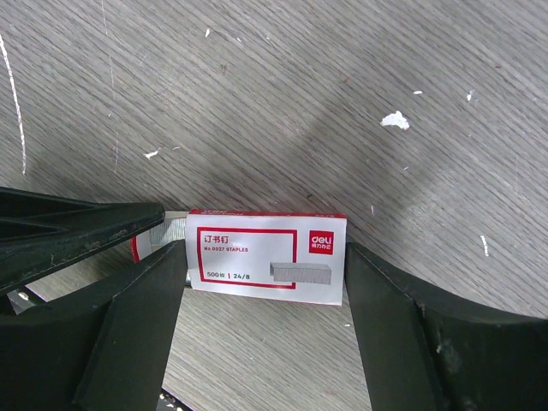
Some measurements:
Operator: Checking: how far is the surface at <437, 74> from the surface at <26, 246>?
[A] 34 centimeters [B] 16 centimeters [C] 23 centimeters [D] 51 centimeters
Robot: [B] 16 centimeters
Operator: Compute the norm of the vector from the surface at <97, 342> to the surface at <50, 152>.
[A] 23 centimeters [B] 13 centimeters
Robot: [B] 13 centimeters
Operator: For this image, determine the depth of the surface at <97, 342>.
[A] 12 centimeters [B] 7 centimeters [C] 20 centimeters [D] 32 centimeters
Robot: [B] 7 centimeters
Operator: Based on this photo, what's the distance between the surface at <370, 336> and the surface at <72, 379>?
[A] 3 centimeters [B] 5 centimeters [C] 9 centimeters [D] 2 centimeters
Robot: [C] 9 centimeters
